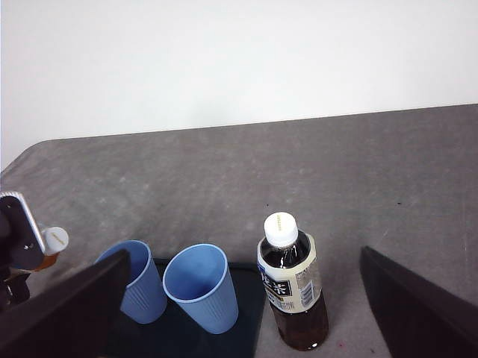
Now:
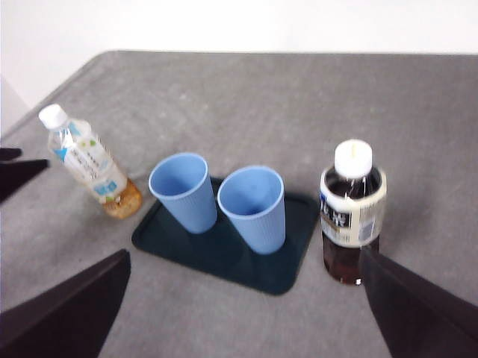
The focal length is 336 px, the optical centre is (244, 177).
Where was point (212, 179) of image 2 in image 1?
[158, 261]
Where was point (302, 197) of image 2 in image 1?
[250, 265]
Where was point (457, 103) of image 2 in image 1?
[371, 156]
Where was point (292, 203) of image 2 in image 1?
[241, 273]
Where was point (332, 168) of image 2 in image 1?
[265, 239]
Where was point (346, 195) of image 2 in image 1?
[282, 264]
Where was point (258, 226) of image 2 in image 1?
[207, 307]
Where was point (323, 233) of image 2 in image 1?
[270, 302]
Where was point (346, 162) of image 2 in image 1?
[274, 233]
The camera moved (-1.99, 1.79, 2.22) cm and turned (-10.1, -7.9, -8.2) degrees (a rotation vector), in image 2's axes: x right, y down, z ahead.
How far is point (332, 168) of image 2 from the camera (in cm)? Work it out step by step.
Match in image 1: (265, 239)
Lens distortion: small
Without the rotation = (265, 239) rotated by (10.1, 7.9, 8.2) degrees = (306, 185)
Disparity in x = 306 − 332 = -26 px
Pixels from centre = 306 − 244 = 62 px
Depth = (focal length × move right − pixels from centre × move ahead) / disparity = (336 × (-1.99) − 62 × 2.22) / (-26) = (-668.64 − 137.64) / (-26) = -806.28 / (-26) = 31.0 cm
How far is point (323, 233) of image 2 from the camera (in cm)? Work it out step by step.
Match in image 1: (270, 302)
Lens distortion: small
Without the rotation = (270, 302) rotated by (10.1, 7.9, 8.2) degrees = (301, 245)
Disparity in x = 301 − 323 = -22 px
Pixels from centre = 301 − 244 = 57 px
Depth = (focal length × move right − pixels from centre × move ahead) / disparity = (336 × (-1.99) − 57 × 2.22) / (-22) = (-668.64 − 126.54) / (-22) = -795.18 / (-22) = 36.1 cm
